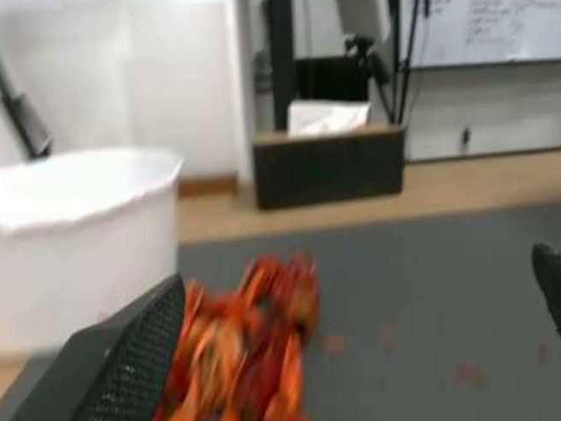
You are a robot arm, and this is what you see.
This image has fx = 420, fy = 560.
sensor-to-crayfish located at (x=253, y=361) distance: 0.28 m.
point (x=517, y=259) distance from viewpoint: 0.42 m.
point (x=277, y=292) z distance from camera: 0.36 m.
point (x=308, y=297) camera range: 0.34 m.
